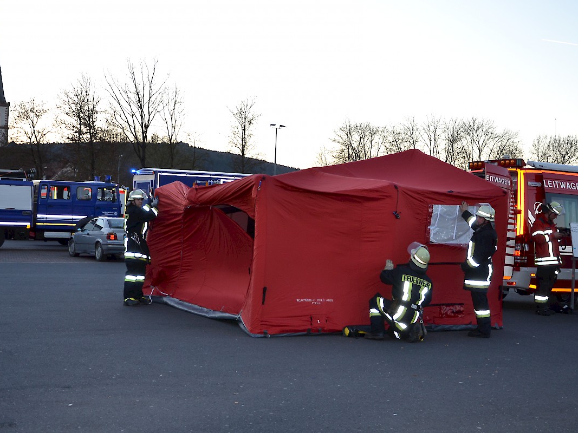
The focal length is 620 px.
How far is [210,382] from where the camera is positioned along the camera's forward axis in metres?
6.03

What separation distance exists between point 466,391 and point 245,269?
210 inches

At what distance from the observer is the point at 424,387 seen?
6129mm

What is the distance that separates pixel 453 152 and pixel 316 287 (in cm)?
5501

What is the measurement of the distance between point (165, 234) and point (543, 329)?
22.4 ft

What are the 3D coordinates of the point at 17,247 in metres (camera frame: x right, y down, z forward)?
(-10.85, 1.25, 25.17)

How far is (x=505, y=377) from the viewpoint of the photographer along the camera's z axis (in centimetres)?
668

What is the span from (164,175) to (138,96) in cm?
2594

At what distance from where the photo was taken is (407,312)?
837 centimetres

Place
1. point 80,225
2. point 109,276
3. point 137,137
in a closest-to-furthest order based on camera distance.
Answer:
point 109,276 → point 80,225 → point 137,137

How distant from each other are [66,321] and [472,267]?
19.3 feet

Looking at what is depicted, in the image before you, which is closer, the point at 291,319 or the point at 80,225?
the point at 291,319

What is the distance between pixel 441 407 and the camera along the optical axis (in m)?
5.48

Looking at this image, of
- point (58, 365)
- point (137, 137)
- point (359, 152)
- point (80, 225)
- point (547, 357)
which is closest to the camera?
point (58, 365)

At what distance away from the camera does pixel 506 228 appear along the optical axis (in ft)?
32.8

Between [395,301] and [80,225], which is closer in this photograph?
[395,301]

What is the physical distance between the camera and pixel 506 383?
6422mm

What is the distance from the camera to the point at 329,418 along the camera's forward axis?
509 cm

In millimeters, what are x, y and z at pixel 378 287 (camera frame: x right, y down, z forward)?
(1295, 1024, 9006)

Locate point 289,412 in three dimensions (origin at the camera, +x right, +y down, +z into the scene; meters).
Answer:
(0.00, 1.64, 5.20)

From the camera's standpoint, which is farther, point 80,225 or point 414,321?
point 80,225

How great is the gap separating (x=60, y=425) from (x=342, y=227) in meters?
5.13

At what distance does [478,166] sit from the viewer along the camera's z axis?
11.7 metres
